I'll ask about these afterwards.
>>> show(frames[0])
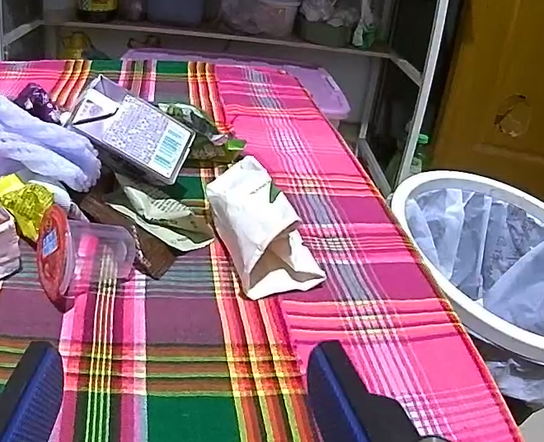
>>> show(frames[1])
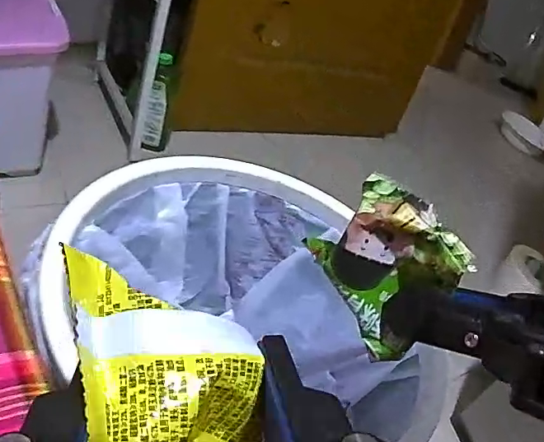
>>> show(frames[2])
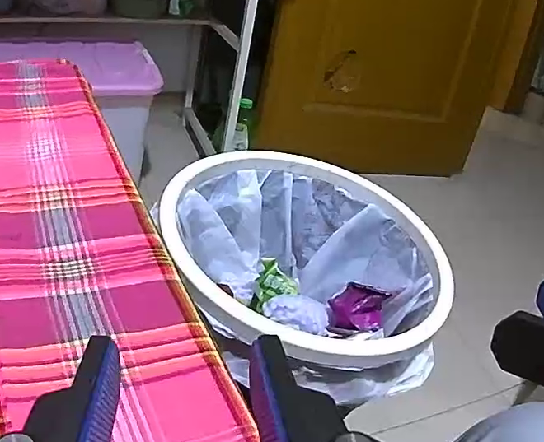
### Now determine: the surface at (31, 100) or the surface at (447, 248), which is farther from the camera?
The surface at (447, 248), I'd say.

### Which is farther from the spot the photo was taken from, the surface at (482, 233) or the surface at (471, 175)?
The surface at (471, 175), by depth.

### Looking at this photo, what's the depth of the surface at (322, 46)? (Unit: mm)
1299 mm from the camera.

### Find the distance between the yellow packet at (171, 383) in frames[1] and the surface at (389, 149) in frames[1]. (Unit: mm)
It's about 1624 mm.

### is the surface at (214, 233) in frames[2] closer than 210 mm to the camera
no

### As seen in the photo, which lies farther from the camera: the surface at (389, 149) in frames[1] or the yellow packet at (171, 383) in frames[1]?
It would be the surface at (389, 149) in frames[1].

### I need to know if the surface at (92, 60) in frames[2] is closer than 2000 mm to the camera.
yes

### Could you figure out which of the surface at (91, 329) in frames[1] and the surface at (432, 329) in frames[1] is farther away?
The surface at (432, 329) in frames[1] sits farther back.

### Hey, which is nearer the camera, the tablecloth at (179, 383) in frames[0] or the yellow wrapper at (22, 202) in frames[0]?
It's the tablecloth.

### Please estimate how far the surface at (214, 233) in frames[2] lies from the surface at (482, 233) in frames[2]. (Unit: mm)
approx 1255 mm

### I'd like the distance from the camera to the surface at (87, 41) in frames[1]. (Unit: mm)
About 1339 mm from the camera.

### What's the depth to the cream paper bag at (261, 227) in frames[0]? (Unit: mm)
I'd say 256 mm.

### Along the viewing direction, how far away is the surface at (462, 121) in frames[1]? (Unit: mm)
Maybe 2164 mm.

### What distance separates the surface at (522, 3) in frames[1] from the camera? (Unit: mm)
It's roughly 2863 mm from the lens.

